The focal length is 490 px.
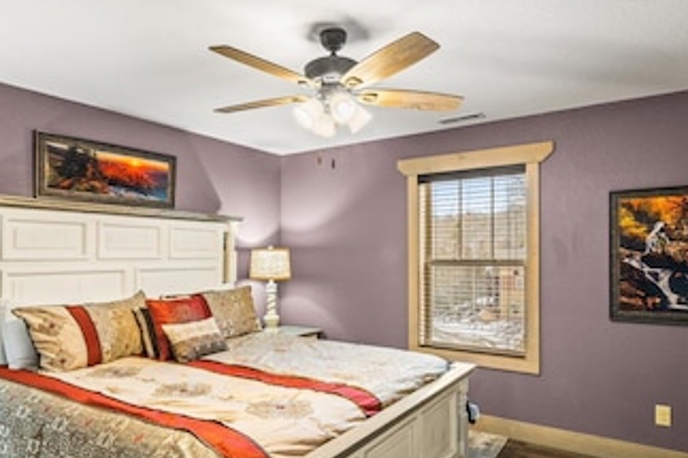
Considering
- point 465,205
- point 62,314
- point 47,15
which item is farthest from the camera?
point 465,205

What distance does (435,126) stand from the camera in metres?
4.04

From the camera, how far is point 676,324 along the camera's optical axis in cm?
321

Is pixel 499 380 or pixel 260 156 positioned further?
pixel 260 156

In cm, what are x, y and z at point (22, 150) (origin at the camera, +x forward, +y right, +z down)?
(310, -203, -48)

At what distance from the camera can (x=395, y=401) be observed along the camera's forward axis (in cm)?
235

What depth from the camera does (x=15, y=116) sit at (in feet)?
10.1

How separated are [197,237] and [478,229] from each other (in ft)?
7.56

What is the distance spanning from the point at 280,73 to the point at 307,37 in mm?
381

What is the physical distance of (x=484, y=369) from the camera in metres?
3.88

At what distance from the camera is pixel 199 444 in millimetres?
1605

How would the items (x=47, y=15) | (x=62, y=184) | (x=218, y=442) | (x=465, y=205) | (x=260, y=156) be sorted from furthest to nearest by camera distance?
1. (x=260, y=156)
2. (x=465, y=205)
3. (x=62, y=184)
4. (x=47, y=15)
5. (x=218, y=442)

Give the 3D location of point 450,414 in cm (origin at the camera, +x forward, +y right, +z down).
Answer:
(293, 64, 113)

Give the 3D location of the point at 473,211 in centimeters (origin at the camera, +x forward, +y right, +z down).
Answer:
(408, 105, -12)

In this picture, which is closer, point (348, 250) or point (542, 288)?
point (542, 288)

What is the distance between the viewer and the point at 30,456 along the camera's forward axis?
1.99m

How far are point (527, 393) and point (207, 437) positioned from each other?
2.78 meters

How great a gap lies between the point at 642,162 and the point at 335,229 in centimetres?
250

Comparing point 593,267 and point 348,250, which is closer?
point 593,267

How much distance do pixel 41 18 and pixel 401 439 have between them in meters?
2.56

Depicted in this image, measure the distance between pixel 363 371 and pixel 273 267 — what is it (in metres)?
1.94

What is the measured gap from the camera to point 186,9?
216 centimetres

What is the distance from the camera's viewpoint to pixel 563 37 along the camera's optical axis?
249 centimetres
